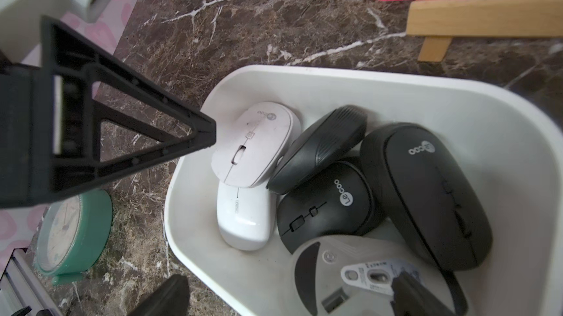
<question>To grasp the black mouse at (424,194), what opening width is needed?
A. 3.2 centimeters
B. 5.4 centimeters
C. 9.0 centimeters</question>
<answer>B. 5.4 centimeters</answer>
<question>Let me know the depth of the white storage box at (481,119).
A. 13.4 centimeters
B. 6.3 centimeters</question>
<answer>A. 13.4 centimeters</answer>
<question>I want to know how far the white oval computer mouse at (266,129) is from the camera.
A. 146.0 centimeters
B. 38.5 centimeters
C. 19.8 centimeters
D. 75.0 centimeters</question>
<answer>C. 19.8 centimeters</answer>
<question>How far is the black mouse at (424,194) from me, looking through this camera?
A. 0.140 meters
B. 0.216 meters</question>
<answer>A. 0.140 meters</answer>
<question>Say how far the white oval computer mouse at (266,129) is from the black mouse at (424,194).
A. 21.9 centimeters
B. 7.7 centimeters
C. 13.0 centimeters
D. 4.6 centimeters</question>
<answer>C. 13.0 centimeters</answer>
